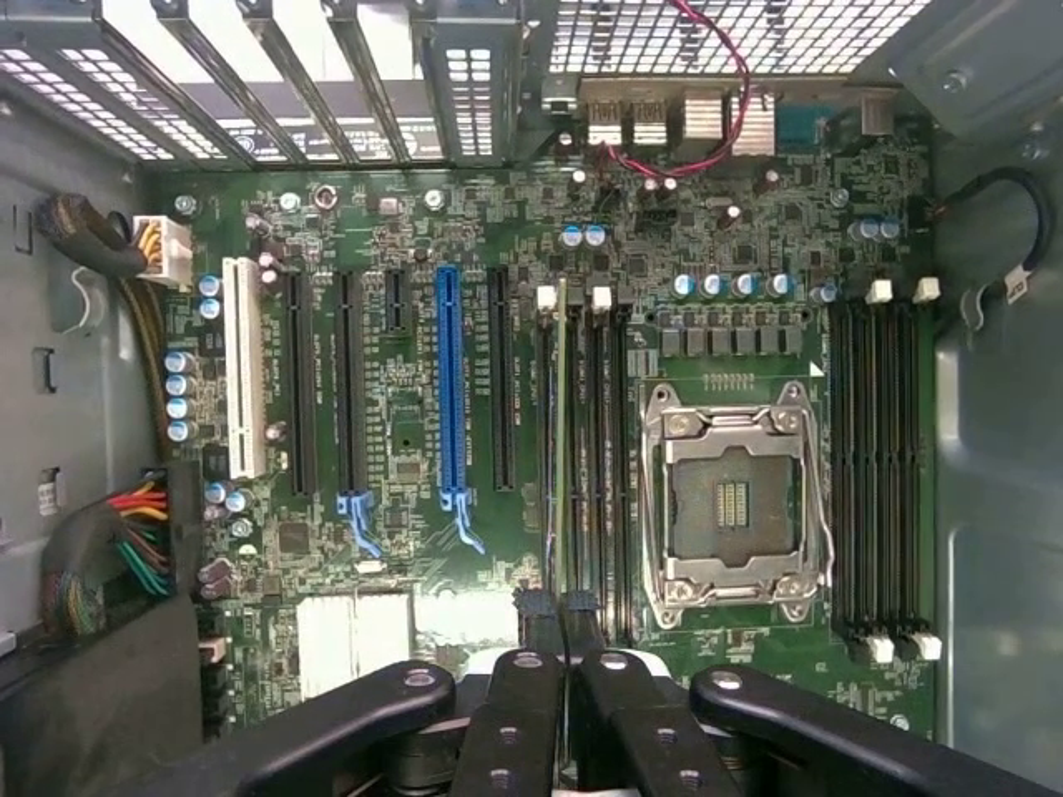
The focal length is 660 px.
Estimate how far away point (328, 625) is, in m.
0.263
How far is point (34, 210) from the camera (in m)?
0.205
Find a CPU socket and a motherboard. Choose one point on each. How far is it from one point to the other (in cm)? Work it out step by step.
CPU socket: at (736, 535), depth ~ 27.7 cm
Motherboard: at (467, 394), depth ~ 27.3 cm
Offset across the image ~ 12.8 cm
Depth offset = 27.7 - 27.3 = 0.4 cm
Total distance = sqrt(offset across the image**2 + depth offset**2) = sqrt(12.8**2 + 0.4**2) = 12.8 cm
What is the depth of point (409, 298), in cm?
26.8
